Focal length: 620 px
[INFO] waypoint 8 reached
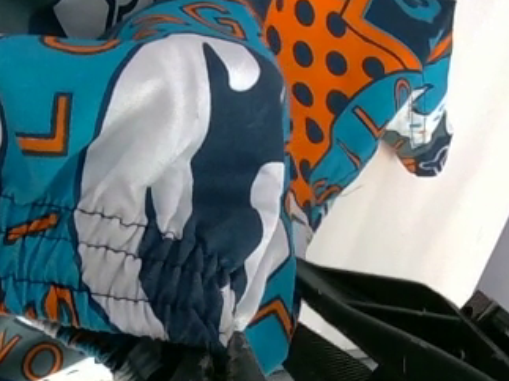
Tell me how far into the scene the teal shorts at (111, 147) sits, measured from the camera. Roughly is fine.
14 cm

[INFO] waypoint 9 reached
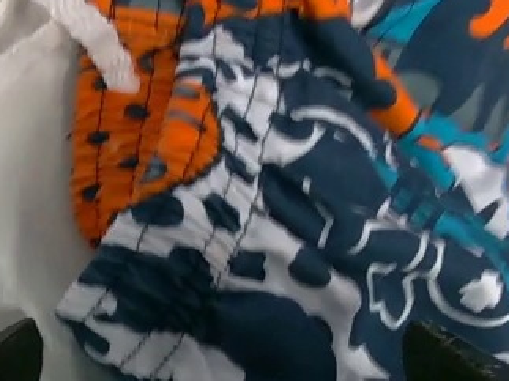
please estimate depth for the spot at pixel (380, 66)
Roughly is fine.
19 cm

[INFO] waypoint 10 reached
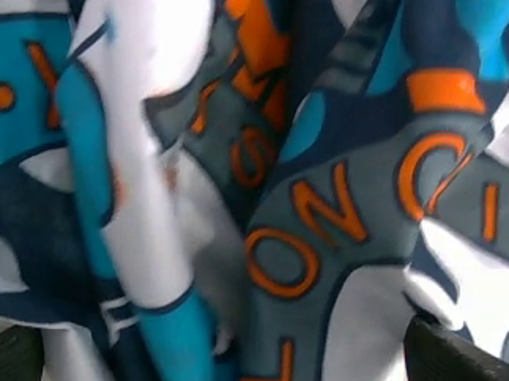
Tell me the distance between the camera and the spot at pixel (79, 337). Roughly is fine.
14 cm

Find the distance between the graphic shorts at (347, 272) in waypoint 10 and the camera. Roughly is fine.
14 cm

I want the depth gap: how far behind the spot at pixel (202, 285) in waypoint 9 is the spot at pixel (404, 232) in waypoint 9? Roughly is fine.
3 cm

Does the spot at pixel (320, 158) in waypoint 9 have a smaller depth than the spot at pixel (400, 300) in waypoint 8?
Yes

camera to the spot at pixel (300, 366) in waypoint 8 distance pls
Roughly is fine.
22 cm

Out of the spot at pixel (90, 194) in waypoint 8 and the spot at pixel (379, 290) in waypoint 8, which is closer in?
The spot at pixel (90, 194) in waypoint 8

